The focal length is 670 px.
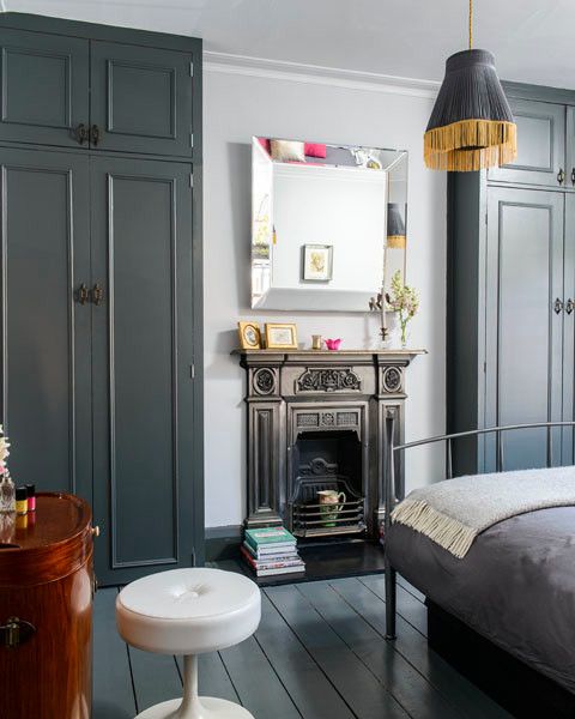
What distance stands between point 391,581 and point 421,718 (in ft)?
2.03

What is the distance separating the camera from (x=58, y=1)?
3.05 m

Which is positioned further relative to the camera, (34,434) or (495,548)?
(34,434)

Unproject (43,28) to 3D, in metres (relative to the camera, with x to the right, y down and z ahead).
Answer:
(-1.16, -1.57, 3.18)

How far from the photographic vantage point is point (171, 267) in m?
3.41

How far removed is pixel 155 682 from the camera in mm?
2398

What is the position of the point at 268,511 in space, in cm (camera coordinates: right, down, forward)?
(-11, 86, 381)

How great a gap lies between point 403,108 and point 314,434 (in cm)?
207

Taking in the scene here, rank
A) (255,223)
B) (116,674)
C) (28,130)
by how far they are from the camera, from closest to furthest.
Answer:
1. (116,674)
2. (28,130)
3. (255,223)

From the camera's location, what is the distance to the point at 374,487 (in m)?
4.01

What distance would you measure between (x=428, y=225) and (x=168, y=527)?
2397 mm

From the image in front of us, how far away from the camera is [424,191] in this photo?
4207 mm

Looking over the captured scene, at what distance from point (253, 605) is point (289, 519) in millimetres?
1933

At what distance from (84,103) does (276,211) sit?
3.78 feet

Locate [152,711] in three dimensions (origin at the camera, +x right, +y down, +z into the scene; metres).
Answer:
(-0.43, 1.12, 2.13)

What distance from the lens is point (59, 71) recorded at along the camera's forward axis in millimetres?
3217

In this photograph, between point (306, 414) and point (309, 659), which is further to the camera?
point (306, 414)

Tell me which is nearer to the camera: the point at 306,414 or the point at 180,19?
the point at 180,19

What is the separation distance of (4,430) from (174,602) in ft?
5.27

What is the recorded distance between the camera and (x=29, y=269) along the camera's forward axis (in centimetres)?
320

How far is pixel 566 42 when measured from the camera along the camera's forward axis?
3.50 meters

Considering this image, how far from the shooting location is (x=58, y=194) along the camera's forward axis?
10.6ft

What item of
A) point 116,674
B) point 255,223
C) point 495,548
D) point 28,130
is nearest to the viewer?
point 495,548
